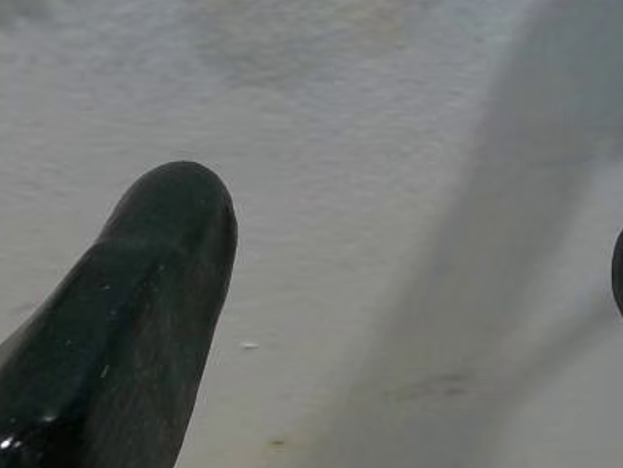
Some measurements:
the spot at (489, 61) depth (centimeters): 18.2
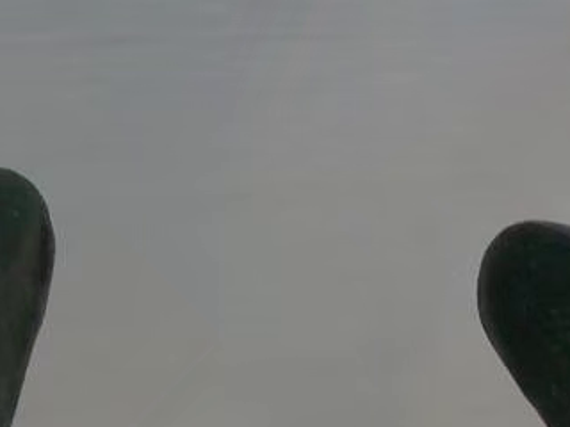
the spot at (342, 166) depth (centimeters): 27.8
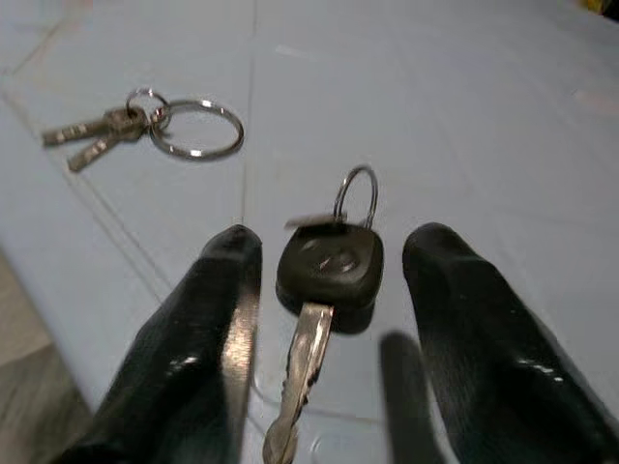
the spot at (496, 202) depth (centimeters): 19.8
